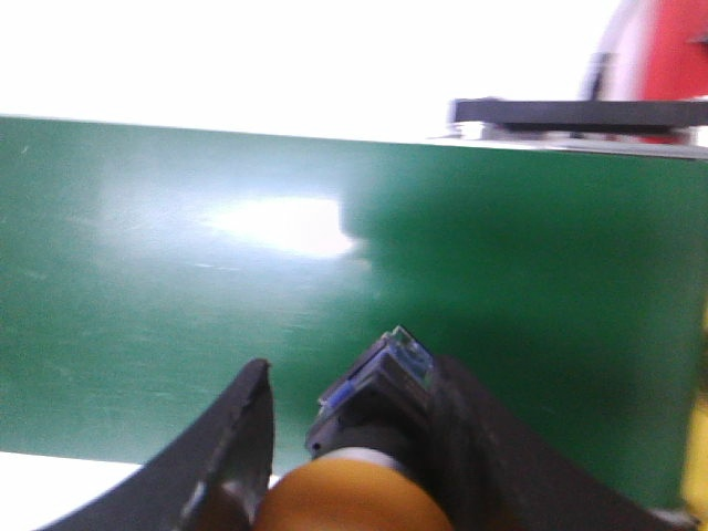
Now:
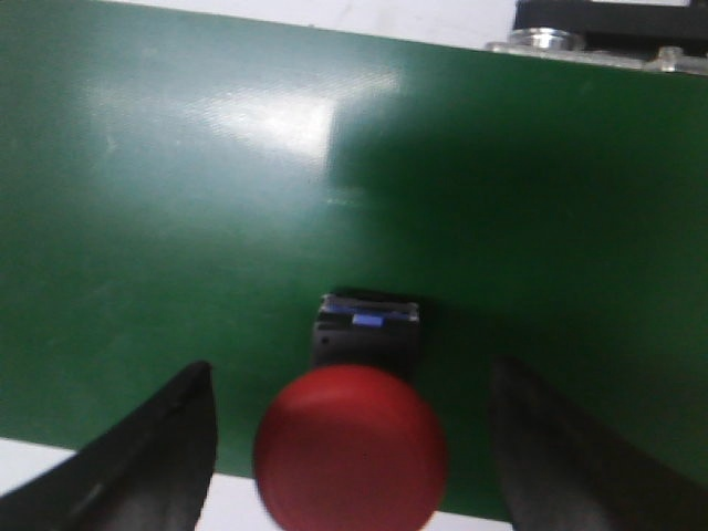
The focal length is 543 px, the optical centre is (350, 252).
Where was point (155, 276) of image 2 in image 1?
[182, 323]
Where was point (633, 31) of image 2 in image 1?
[523, 120]
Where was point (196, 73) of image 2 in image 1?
[208, 172]
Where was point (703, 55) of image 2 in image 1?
[574, 134]
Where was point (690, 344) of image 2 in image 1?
[590, 346]
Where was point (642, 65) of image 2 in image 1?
[526, 146]
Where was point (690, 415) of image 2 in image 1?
[598, 402]
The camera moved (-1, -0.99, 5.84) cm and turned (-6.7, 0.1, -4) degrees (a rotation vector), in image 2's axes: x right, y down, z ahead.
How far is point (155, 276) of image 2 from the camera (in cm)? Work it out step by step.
In image 1: (182, 323)
Lens distortion: small
With the camera's turn undone = (182, 323) rotated by (6.7, -0.1, 4) degrees = (180, 247)
Disparity in y = 247 − 276 = -29 px
Pixels from centre = 247 − 252 = -5 px
Depth = (focal length × move down − pixels from centre × move ahead) / disparity = (543 × (-0.99) − (-5) × 5.84) / (-29) = (-537.57 − (-29.2)) / (-29) = -508.37 / (-29) = 17.5 cm
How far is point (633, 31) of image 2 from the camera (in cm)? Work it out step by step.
In image 1: (523, 120)
Lens distortion: small
With the camera's turn undone = (523, 120) rotated by (6.7, -0.1, 4) degrees = (539, 64)
Disparity in x = 539 − 633 = -94 px
Pixels from centre = 539 − 350 = 189 px
Depth = (focal length × move right − pixels from centre × move ahead) / disparity = (543 × (-1) − 189 × 5.84) / (-94) = (-543 − 1103.76) / (-94) = -1646.76 / (-94) = 17.5 cm
